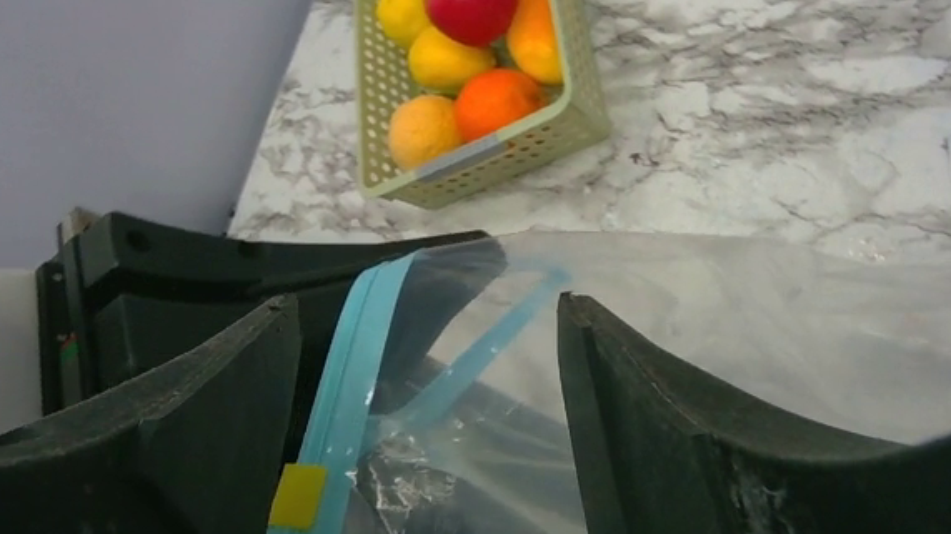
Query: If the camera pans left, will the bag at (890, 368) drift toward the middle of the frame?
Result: No.
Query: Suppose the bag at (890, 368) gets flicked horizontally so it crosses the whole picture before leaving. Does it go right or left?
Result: Left.
